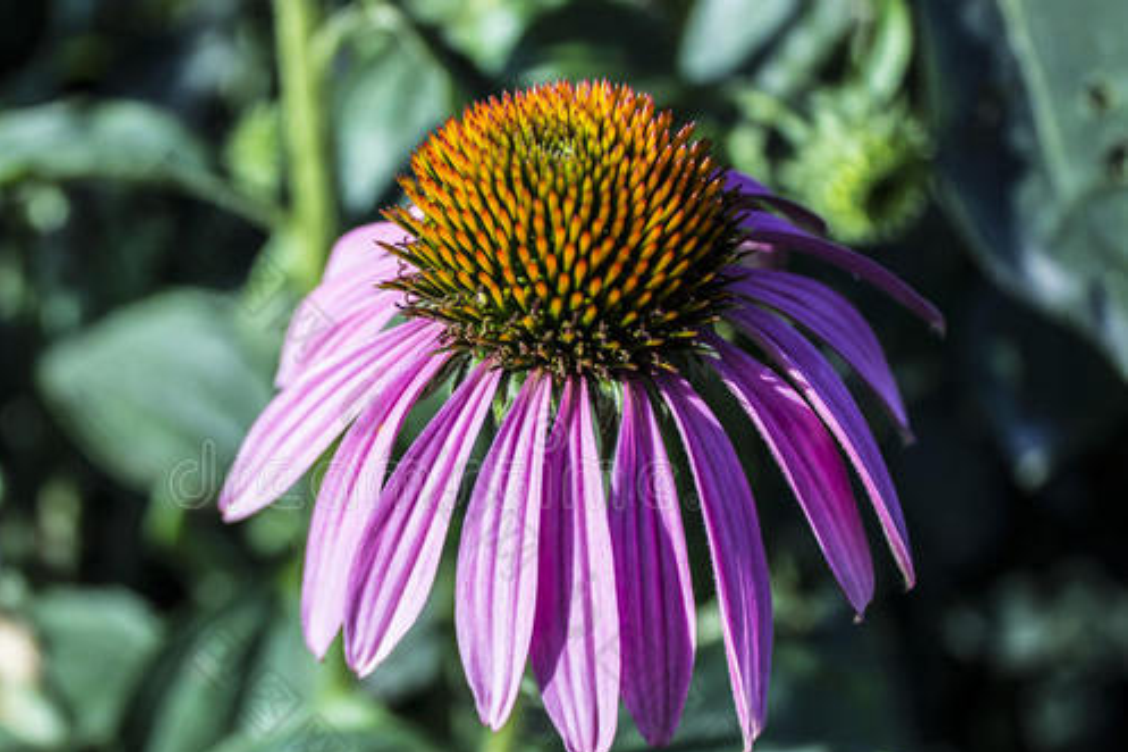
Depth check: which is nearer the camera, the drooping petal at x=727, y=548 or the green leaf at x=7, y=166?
drooping petal
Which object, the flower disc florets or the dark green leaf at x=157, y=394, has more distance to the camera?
dark green leaf
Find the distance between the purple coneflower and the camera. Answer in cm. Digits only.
20.1
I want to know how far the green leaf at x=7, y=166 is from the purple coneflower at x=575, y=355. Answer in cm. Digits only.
8.7
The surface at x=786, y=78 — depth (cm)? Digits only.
27.2
